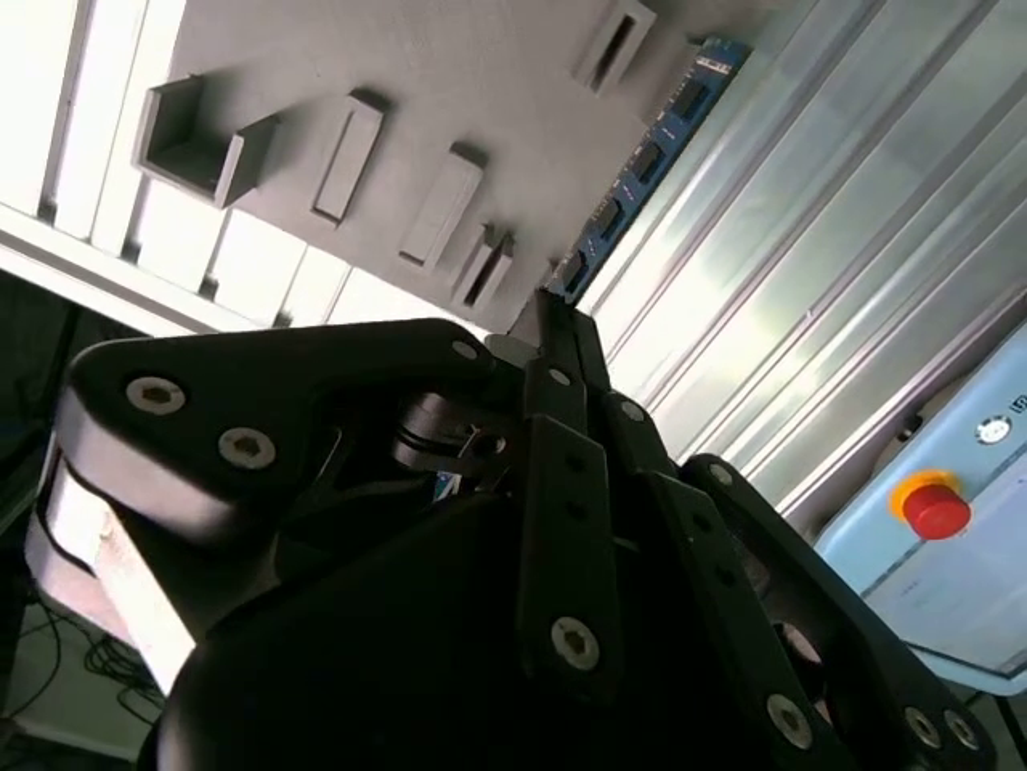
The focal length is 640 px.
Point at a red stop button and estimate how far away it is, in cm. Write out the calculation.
Pixel: (936, 513)
Edge pixels: (915, 491), (956, 533)
Apparent size = sqrt((956 - 915)**2 + (533 - 491)**2) = 59 px
Real size ~ 2.9 cm
Depth = focal length * real size / apparent size = 640 * 2.9 / 59 = 31.5 cm
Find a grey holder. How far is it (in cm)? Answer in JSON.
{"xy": [198, 164], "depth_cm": 26.4}
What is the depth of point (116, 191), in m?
0.297
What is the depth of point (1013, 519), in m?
0.357
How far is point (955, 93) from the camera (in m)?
0.272
